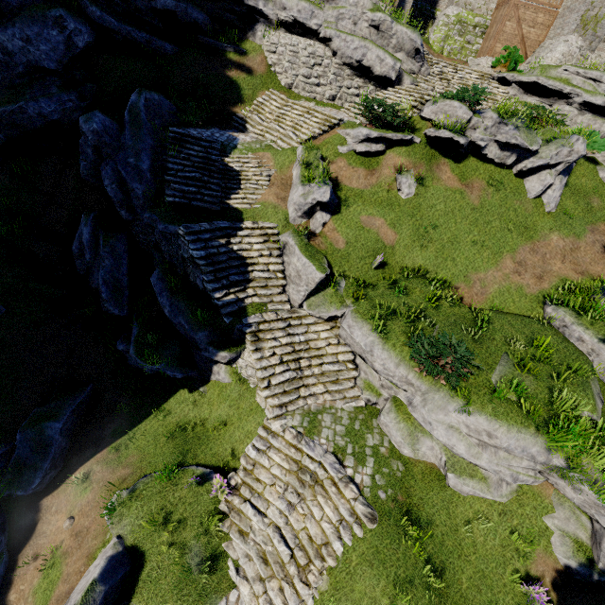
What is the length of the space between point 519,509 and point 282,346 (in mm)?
8426

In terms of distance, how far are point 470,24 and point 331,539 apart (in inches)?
1242

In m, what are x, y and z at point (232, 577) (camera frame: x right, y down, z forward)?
(-1.92, 7.48, 8.24)

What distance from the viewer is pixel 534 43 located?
1988cm

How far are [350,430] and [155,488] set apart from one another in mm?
6283

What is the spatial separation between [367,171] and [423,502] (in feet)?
43.8

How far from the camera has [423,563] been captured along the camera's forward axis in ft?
25.0

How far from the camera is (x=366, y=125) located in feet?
50.0

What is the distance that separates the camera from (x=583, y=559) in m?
7.57

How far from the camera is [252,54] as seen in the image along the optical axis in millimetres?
17438

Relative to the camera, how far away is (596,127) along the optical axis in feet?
57.0

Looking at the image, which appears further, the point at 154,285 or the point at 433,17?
the point at 433,17

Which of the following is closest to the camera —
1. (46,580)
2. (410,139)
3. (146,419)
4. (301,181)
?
(46,580)

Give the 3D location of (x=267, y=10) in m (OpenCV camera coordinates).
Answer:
(-1.88, -15.88, 16.47)

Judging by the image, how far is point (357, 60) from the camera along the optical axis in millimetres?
17172

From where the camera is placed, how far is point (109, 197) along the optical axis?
13703mm

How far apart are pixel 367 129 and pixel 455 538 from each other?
603 inches

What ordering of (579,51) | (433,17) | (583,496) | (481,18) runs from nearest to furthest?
1. (583,496)
2. (579,51)
3. (481,18)
4. (433,17)

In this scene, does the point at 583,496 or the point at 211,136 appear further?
the point at 211,136

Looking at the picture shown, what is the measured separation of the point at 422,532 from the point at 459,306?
318 inches

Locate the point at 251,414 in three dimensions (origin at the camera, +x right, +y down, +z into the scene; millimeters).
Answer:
(-1759, 3897, 10523)

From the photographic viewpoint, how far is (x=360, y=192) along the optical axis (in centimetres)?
1419

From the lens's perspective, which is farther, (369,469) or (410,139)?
(410,139)
